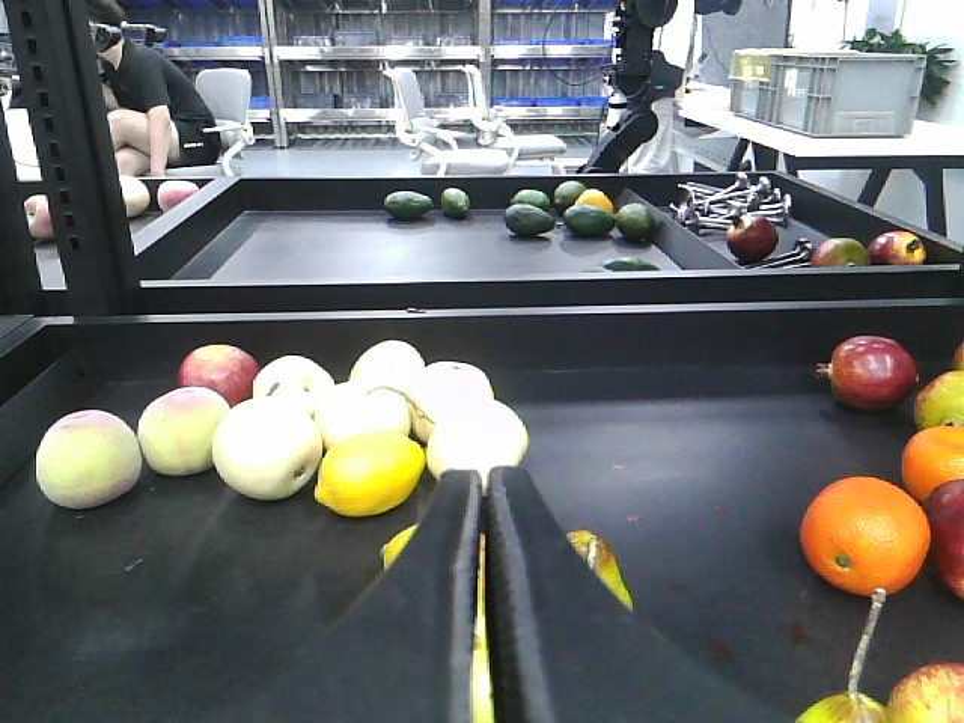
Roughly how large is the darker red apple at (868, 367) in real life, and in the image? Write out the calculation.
Actual size: about 7.7 cm
Opposite edges: (849, 339), (894, 406)
Apparent size = sqrt((894 - 849)^2 + (406 - 339)^2) = 81 px
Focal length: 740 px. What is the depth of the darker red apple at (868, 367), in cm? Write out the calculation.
Distance from the camera = focal length * actual size / apparent size = 740 * 7.7 / 81 = 70.3 cm
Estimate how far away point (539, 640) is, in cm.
7.1
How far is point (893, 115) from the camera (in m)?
2.082
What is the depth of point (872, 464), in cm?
66.7
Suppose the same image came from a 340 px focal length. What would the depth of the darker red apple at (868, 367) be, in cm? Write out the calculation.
Distance from the camera = focal length * actual size / apparent size = 340 * 7.7 / 81 = 32.3 cm
